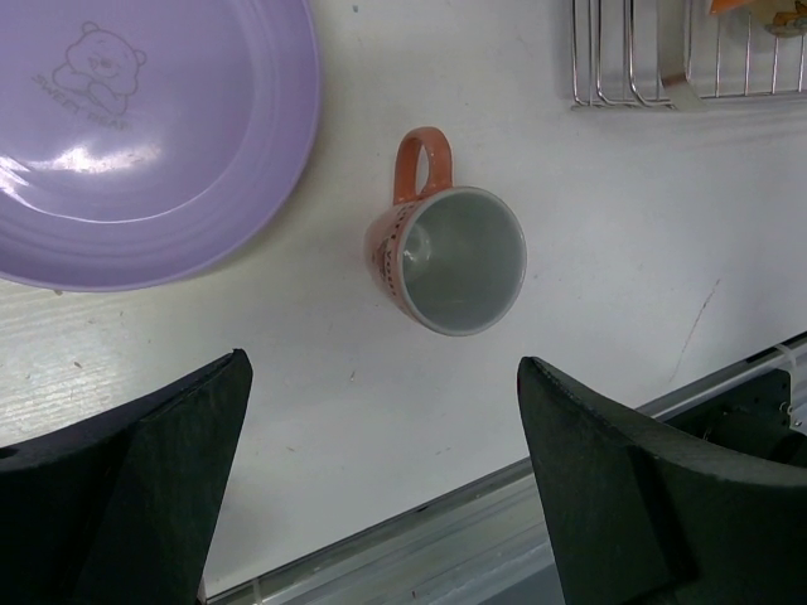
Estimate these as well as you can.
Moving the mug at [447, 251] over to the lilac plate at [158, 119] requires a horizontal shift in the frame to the left.
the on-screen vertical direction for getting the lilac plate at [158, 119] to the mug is down
